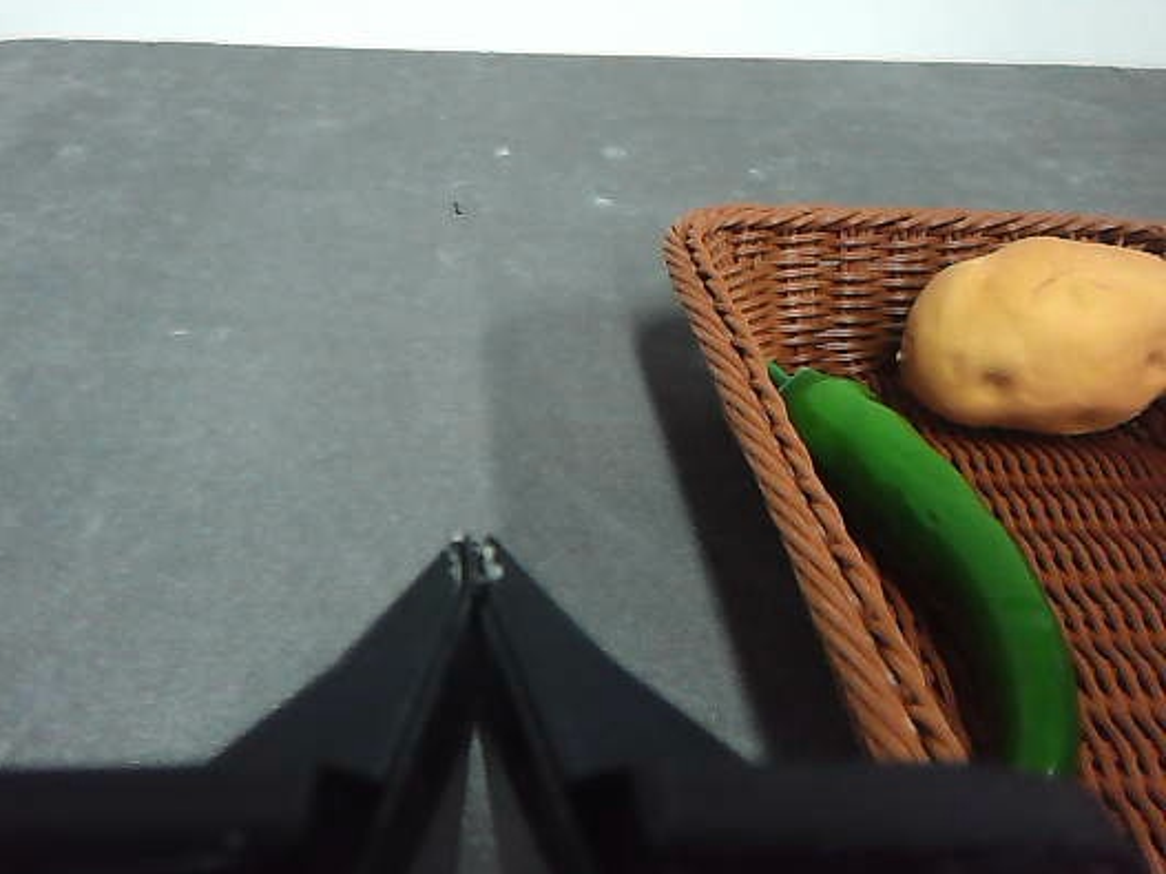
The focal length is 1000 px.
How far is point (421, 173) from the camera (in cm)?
54.4
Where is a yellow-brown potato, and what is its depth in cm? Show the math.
Pixel: (1036, 335)
Edge pixels: (1032, 240), (1032, 430)
Size in the image = 430 - 240 = 190 px
Real size ≈ 6.2 cm
Distance from the camera = focal length × real size / size in the image = 1000 × 6.2 / 190 = 32.6 cm
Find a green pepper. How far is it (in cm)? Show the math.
Pixel: (937, 534)
Edge pixels: (833, 376), (1076, 759)
Size in the image = √((1076 - 833)² + (759 - 376)²) = 454 px
Real size ≈ 12.5 cm
Distance from the camera = focal length × real size / size in the image = 1000 × 12.5 / 454 = 27.5 cm
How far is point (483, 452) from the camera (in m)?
0.344
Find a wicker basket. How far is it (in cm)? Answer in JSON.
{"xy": [799, 284], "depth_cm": 37.3}
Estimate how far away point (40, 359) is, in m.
0.379
